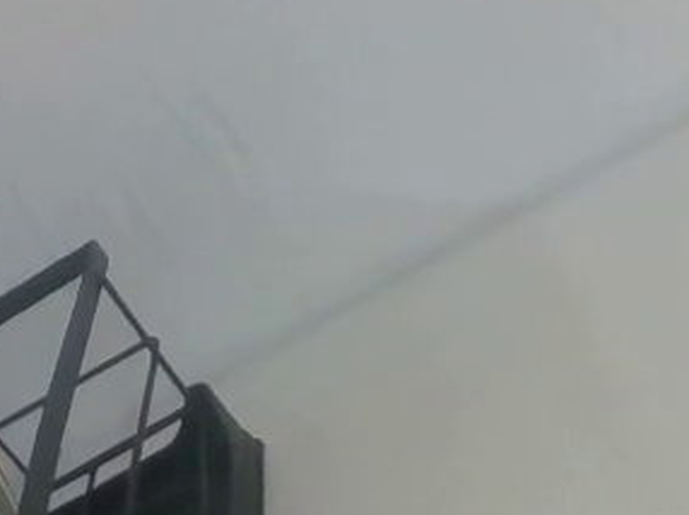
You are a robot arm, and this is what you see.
Q: Depth of the point at (x=497, y=508) from the viewer? Use a full sentence.
A: The distance between the lens and the point at (x=497, y=508) is 55.9 centimeters.
Q: If I'm looking through this camera, how far away is the point at (x=519, y=61)? Use a full sentence.
A: The depth at the point at (x=519, y=61) is 76.4 centimeters.
Q: Let me know the depth of the point at (x=222, y=135). Use a full sentence.
A: Relative to the camera, the point at (x=222, y=135) sits at a depth of 76.5 centimeters.
Q: Quick one: depth of the point at (x=63, y=8)? Use a full sentence.
A: The estimated depth of the point at (x=63, y=8) from the camera is 73.0 centimeters.
